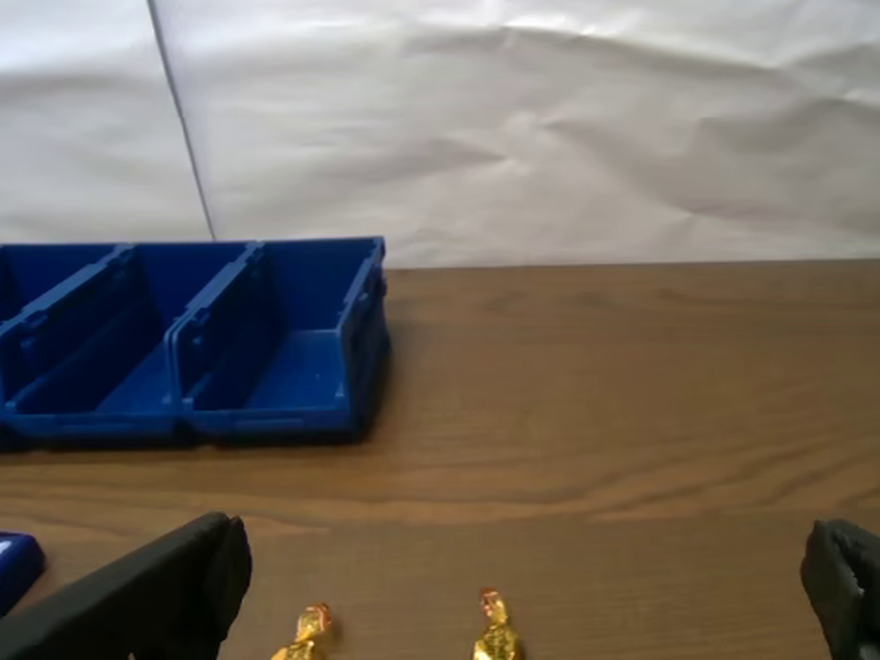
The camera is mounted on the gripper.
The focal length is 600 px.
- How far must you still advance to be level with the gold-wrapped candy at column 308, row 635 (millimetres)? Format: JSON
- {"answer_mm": 91}
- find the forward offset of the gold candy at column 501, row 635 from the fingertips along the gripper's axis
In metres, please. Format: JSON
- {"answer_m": 0.090}
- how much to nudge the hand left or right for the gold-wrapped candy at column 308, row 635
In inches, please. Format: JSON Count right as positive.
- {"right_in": -3.9}
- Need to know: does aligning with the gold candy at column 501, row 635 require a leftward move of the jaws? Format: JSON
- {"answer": true}
